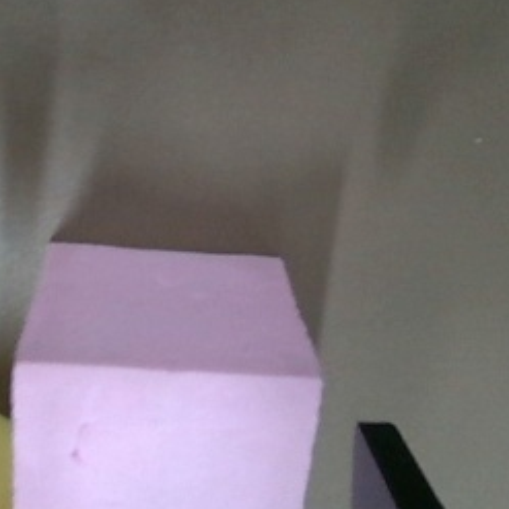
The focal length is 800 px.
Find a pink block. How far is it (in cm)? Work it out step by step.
Location: (165, 384)
Endpoints: (13, 417), (314, 433)
Size in pixels = √((314 - 13)² + (433 - 417)²) = 301 px
Actual size ≈ 6.2 cm
Depth = focal length · actual size / size in pixels = 800 · 6.2 / 301 = 16.5 cm
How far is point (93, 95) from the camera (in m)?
0.203
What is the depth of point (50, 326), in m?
0.173
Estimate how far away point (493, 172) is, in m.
0.213
